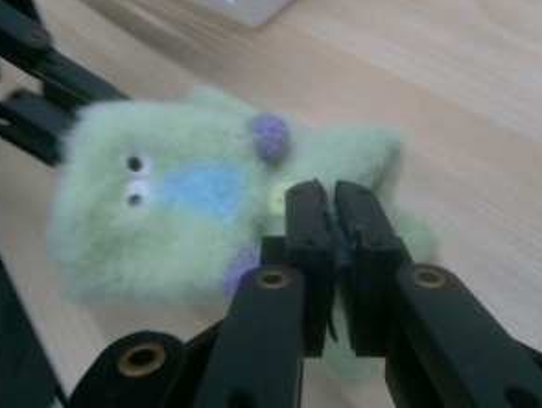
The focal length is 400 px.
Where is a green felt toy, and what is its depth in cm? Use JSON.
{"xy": [181, 168], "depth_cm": 11.8}
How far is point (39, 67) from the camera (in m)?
0.138
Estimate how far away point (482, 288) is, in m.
0.130
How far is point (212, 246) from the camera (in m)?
0.100
